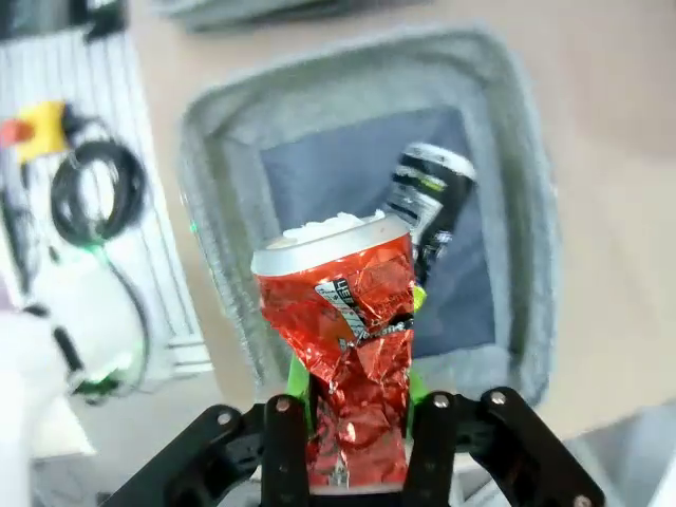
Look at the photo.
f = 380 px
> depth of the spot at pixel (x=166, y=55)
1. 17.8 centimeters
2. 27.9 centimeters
2.
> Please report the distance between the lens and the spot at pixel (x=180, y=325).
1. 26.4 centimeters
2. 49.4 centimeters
2.
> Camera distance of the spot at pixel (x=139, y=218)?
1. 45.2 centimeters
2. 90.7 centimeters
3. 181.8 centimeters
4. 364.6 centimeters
1.
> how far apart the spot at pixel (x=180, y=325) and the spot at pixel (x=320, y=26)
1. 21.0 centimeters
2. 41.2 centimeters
2.
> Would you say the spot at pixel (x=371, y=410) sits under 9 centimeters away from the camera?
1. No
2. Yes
1.
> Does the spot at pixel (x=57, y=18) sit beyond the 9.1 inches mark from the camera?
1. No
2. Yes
2.
